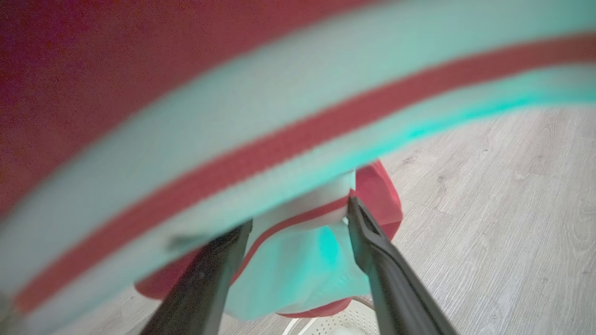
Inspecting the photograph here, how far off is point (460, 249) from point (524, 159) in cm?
51.9

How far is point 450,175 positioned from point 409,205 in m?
0.231

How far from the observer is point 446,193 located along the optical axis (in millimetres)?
806

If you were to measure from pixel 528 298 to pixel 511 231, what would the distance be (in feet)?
0.646

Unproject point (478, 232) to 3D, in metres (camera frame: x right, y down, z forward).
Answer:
(0.515, 0.185, 0.657)

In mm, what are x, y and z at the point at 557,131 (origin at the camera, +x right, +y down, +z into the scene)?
(1088, -155, 936)

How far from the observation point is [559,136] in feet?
2.969

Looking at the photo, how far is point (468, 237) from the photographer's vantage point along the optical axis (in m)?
0.658

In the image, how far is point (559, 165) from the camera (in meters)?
0.786

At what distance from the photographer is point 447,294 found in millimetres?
548

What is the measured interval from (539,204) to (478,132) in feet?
1.464

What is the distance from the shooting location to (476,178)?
2.686 ft

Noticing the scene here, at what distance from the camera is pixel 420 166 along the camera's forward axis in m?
0.950

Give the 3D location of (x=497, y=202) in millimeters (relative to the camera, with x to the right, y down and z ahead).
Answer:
(625, 108, 720)

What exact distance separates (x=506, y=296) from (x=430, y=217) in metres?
0.267

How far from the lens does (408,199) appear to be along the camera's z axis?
0.812 meters

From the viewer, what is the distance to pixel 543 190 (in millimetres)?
712
